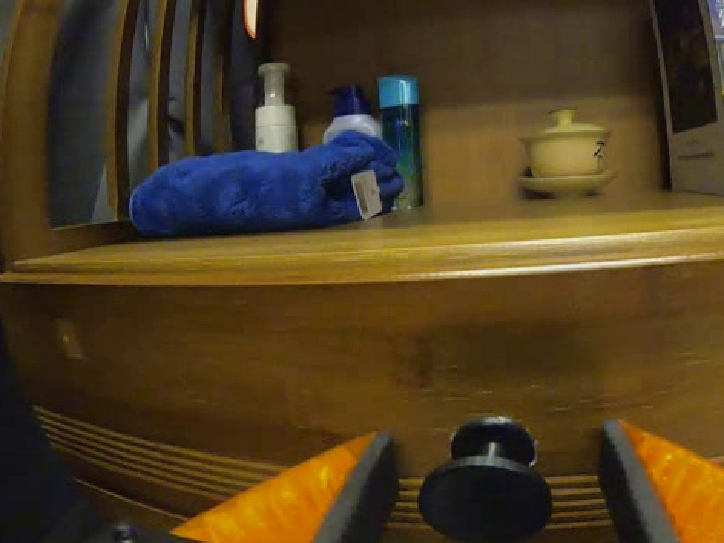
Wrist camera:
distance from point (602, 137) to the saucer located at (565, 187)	6.5cm.
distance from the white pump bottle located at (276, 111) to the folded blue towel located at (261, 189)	25.7cm.
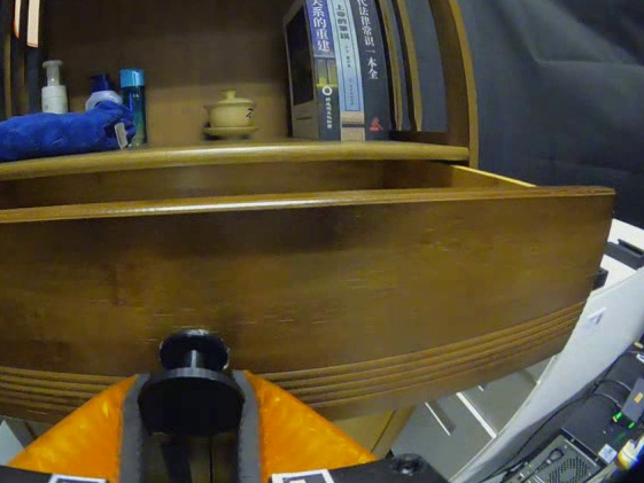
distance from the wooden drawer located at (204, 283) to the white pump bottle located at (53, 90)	60.3cm.
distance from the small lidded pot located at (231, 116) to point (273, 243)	47.7cm.
